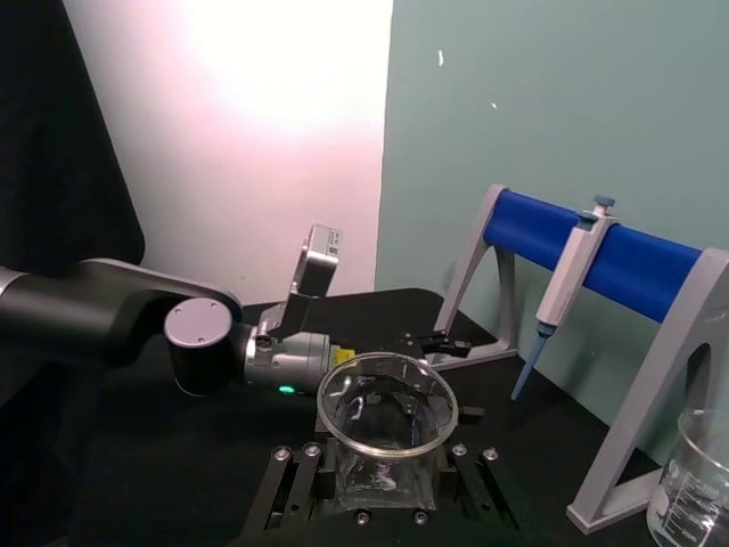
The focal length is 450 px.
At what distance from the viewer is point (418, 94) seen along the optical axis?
0.93 m

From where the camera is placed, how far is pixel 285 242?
109.9 centimetres

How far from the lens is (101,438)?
494 millimetres

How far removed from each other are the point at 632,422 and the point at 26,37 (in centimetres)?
84.4

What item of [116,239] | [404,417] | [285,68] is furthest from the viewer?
[285,68]

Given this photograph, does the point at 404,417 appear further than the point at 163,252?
No

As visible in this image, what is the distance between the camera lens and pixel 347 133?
1054 mm

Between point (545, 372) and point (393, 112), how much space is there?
669 mm

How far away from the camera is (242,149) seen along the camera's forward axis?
0.98 metres

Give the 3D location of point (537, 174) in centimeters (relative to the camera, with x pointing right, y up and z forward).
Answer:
(25.5, 14.4, 65.1)

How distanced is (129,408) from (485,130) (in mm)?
668

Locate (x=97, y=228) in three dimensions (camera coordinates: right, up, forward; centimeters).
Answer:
(-40.7, 7.0, 68.6)

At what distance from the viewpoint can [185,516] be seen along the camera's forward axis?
1.345 ft

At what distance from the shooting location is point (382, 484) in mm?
148

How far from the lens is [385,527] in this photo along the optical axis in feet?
0.35

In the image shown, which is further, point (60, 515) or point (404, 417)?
point (60, 515)

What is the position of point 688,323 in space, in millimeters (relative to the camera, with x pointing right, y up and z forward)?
(268, -40, 364)

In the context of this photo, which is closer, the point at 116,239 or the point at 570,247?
the point at 570,247

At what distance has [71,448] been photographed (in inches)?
29.67

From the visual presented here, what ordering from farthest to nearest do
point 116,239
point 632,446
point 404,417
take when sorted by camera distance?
point 116,239 > point 632,446 > point 404,417

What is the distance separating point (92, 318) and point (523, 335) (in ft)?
1.93

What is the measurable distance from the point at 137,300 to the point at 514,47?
62.6cm

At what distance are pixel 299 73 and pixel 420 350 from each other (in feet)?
2.45
